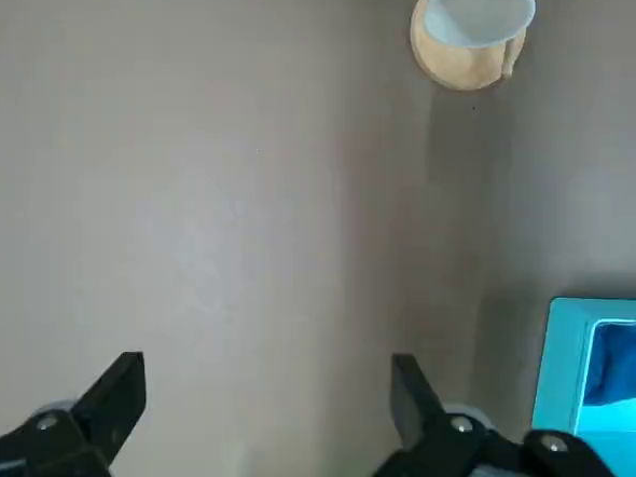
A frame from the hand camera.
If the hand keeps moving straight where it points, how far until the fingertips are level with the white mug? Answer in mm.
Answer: 242 mm.
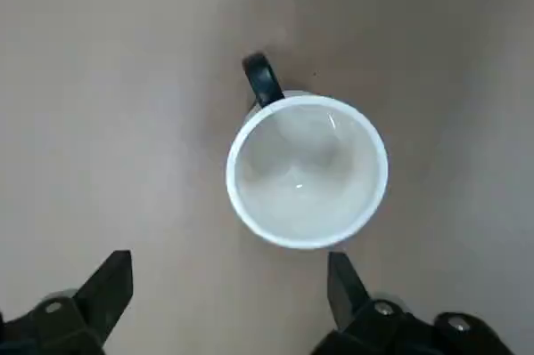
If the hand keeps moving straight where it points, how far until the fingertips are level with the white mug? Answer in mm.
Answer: 139 mm.
